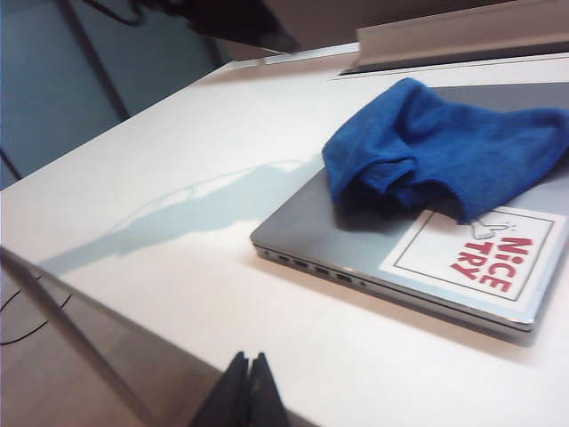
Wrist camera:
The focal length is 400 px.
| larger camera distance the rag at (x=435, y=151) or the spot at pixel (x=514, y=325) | rag at (x=435, y=151) |
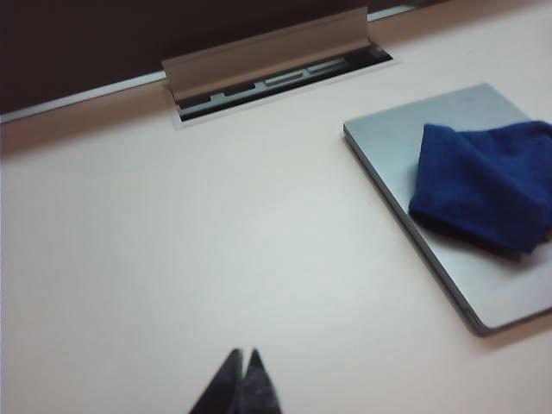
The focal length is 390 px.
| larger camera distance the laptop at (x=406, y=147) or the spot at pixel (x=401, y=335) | laptop at (x=406, y=147) |
